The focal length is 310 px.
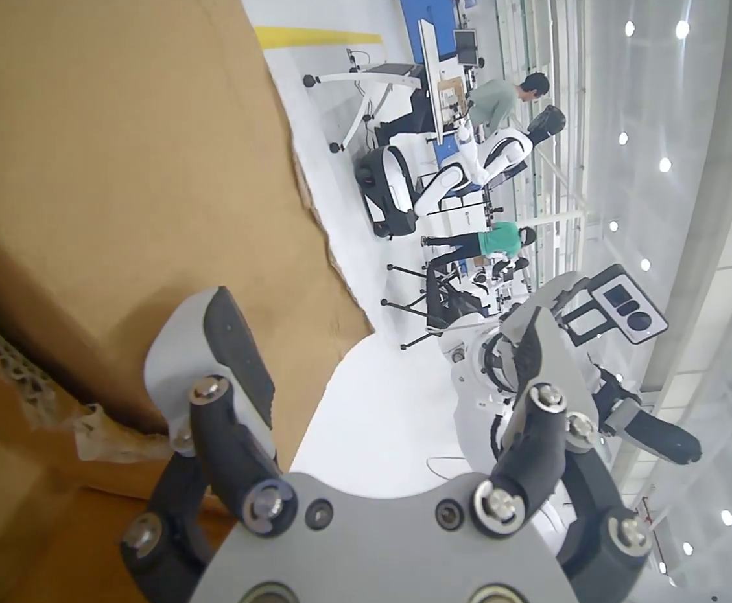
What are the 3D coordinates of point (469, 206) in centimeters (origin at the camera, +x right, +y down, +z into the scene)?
(177.5, -163.3, 521.0)

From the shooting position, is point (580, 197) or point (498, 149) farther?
point (580, 197)

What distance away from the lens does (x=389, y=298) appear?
2.796 meters

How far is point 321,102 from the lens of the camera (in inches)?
83.10

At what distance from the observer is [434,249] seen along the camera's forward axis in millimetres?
4689

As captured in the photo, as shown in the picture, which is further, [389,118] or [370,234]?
[389,118]

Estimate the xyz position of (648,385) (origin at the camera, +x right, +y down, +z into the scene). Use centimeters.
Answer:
(590.1, 177.0, 590.0)

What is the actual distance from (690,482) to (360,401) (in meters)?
7.247

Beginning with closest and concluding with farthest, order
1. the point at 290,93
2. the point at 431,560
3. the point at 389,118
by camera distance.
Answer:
1. the point at 431,560
2. the point at 290,93
3. the point at 389,118

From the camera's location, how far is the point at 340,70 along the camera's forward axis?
2456 mm

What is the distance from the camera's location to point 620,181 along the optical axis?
221.78 inches

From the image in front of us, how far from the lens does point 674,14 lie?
3504mm

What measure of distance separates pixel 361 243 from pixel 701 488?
7474mm

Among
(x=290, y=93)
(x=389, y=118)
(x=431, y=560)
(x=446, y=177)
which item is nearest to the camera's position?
(x=431, y=560)

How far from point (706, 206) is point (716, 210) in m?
0.195

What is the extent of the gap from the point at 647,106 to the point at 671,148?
936 millimetres

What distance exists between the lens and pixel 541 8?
5.150 meters

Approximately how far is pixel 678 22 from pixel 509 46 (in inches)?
116.63

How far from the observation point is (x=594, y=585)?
0.059 meters

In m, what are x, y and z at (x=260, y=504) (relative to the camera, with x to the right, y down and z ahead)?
(-0.021, 0.041, 0.062)

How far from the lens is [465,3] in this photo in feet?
17.509

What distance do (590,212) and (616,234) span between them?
0.758 m

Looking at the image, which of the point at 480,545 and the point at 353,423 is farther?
the point at 353,423
